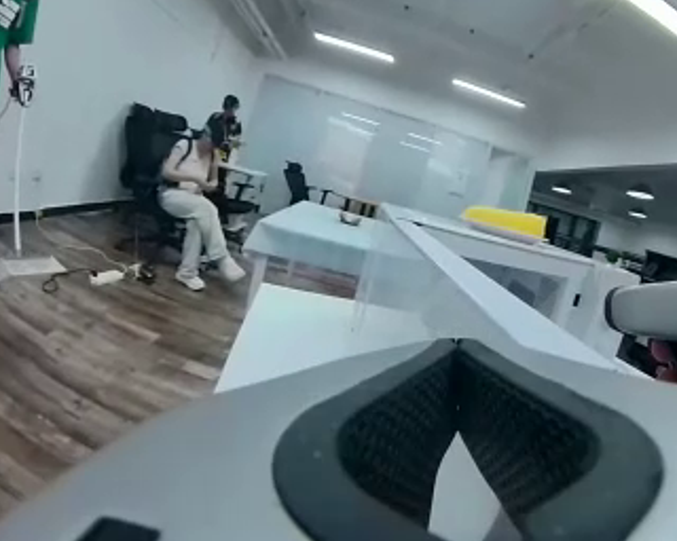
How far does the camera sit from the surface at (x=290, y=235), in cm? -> 148.8 centimetres.
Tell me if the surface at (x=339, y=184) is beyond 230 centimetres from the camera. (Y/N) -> Y.
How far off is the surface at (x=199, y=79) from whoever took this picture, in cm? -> 391.9 centimetres.
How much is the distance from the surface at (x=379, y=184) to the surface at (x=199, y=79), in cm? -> 320.2 centimetres.
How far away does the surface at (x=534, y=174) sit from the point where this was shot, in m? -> 4.661 metres.
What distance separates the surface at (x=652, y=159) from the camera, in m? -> 2.329 metres.
